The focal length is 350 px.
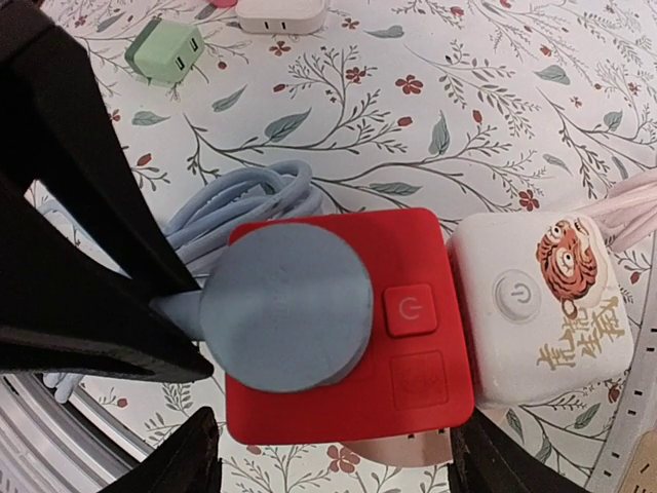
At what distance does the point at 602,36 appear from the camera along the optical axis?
0.216 metres

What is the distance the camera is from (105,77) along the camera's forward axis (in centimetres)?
22.2

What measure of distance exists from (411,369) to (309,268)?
34mm

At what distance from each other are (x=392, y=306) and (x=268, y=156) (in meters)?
0.146

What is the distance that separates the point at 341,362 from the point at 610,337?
8.0cm

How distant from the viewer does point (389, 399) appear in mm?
74

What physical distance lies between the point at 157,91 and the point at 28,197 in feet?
0.448

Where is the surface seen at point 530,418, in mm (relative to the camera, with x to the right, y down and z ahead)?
(118, 102, 165)

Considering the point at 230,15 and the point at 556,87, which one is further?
the point at 230,15

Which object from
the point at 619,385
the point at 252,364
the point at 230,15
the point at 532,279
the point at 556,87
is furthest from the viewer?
the point at 230,15

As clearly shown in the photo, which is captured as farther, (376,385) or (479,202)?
(479,202)

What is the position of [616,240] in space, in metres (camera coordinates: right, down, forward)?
(0.194, -0.003, 0.182)

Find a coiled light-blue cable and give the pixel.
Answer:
(246, 200)

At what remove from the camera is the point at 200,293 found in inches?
2.83

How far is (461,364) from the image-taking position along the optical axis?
76mm

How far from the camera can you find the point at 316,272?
68 millimetres

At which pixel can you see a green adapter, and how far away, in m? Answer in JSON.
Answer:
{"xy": [164, 51], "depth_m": 0.192}

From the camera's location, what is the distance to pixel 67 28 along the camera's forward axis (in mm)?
242

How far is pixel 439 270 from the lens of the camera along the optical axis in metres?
0.086
